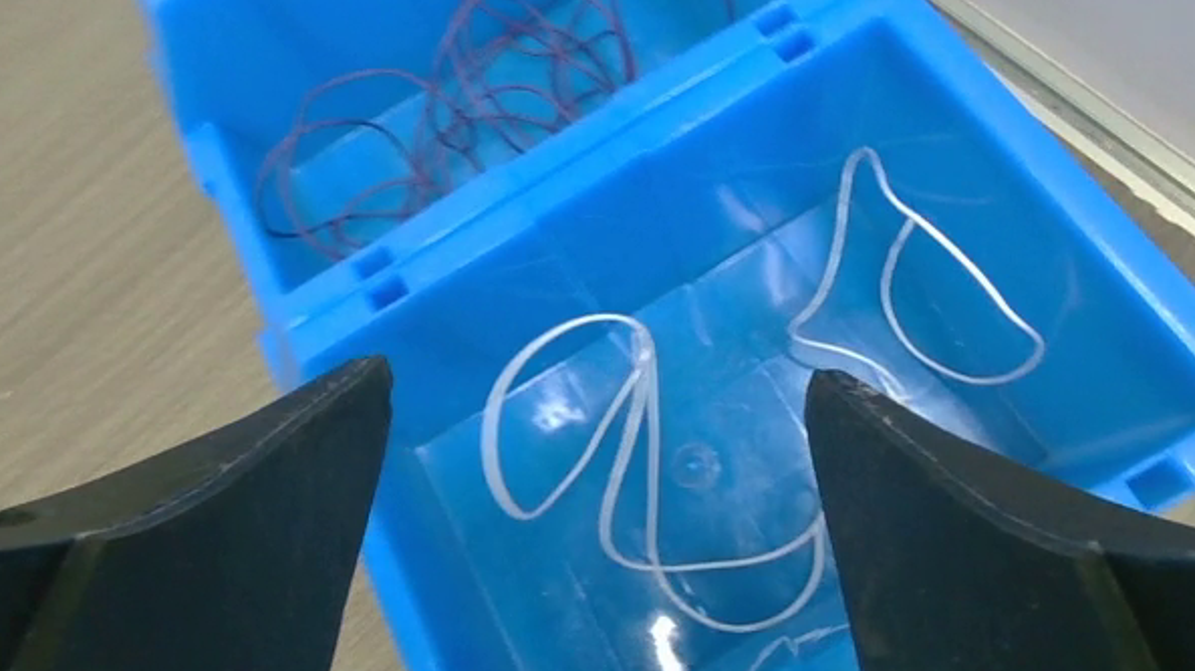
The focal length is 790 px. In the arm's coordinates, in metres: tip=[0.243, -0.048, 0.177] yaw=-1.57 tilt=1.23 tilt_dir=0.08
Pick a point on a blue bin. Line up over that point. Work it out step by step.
Blue bin: pixel (720, 244)
Spot straight below the gripper: (701, 484)
Error right in the picture ~ 0.013 m
Error up in the picture ~ 0.088 m
Picture right, in the arm's axes = (cos(yaw), sin(yaw)) = (cos(-1.57), sin(-1.57)) = (0.001, -1.000)
Picture up, in the arm's axes = (-sin(yaw), cos(yaw)) = (1.000, 0.001)
Move = error right * picture right + error up * picture up = 0.013 * (0.001, -1.000) + 0.088 * (1.000, 0.001) = (0.088, -0.013) m
New position = tip + move = (0.243, -0.048) + (0.088, -0.013) = (0.331, -0.061) m
Length of the move = sqrt(0.088**2 + (-0.013)**2) = 0.089 m
Lined up to begin with (within 0.02 m)? 0.089 >= 0.02, so no
